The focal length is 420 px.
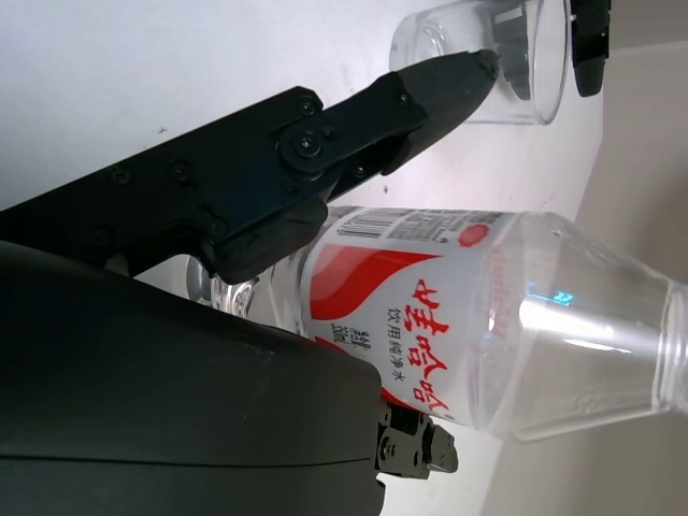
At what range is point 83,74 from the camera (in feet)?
0.418

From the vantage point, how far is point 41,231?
62 mm

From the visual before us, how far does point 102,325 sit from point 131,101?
115mm

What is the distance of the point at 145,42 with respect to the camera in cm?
14.0

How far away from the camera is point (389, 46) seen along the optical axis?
0.800ft

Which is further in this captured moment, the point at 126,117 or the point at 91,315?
the point at 126,117

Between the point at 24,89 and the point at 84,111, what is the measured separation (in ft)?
0.050

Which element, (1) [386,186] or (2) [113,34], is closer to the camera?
(2) [113,34]

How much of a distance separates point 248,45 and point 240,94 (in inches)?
0.80

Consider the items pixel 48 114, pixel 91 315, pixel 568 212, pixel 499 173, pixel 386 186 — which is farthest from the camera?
pixel 568 212

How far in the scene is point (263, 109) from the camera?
0.078 metres

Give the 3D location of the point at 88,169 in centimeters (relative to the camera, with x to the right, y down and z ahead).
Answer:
(-8.3, -2.8, 13.1)

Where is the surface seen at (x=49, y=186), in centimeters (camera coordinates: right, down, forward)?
(-9.0, -2.1, 12.4)

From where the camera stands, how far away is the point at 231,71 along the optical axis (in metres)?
0.167

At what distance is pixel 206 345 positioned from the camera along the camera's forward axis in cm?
6.0

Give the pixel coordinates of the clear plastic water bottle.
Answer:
(429,312)

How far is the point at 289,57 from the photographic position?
18.8 centimetres

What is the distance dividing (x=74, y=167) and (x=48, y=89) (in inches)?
0.87
